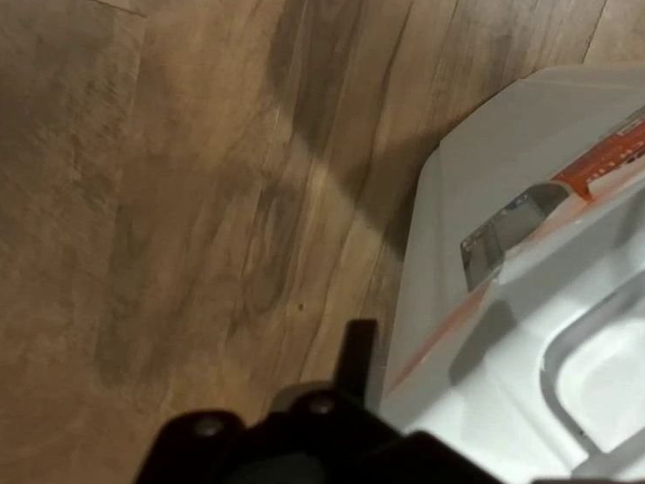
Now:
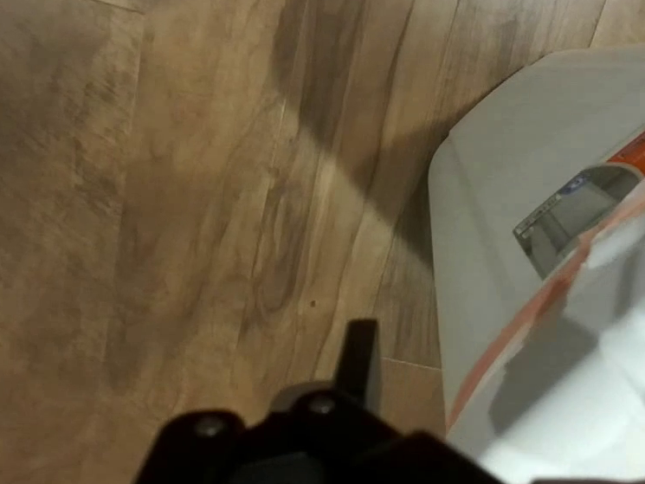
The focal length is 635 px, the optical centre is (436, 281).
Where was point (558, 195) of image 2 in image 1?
[504, 210]
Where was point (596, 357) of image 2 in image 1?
[481, 375]
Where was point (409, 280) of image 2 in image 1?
[397, 287]
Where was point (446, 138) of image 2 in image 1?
[436, 148]
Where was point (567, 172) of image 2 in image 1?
[517, 188]
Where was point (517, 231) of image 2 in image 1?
[463, 244]
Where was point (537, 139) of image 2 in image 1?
[505, 154]
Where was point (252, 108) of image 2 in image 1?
[247, 112]
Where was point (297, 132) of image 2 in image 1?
[290, 137]
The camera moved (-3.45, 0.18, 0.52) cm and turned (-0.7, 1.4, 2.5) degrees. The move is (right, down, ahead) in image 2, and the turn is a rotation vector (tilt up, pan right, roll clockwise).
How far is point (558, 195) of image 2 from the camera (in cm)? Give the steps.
In image 1: (504, 210)
Lens distortion: small
Without the rotation = (504, 210) rotated by (0.7, -1.4, -2.5) degrees = (485, 200)
Shift in x = 485 - 558 = -73 px
Pixels from centre = 485 - 436 = 49 px
Depth = (focal length × move right - pixels from centre × move ahead) / shift = (635 × (-3.45) - 49 × 0.52) / (-73) = (-2190.75 - 25.48) / (-73) = -2216.23 / (-73) = 30.4 cm
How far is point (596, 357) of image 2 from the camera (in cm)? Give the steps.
In image 1: (481, 375)
Lens distortion: small
Without the rotation = (481, 375) rotated by (0.7, -1.4, -2.5) degrees = (469, 365)
Shift in x = 469 - 596 = -127 px
Pixels from centre = 469 - 436 = 33 px
Depth = (focal length × move right - pixels from centre × move ahead) / shift = (635 × (-3.45) - 33 × 0.52) / (-127) = (-2190.75 - 17.16) / (-127) = -2207.91 / (-127) = 17.4 cm
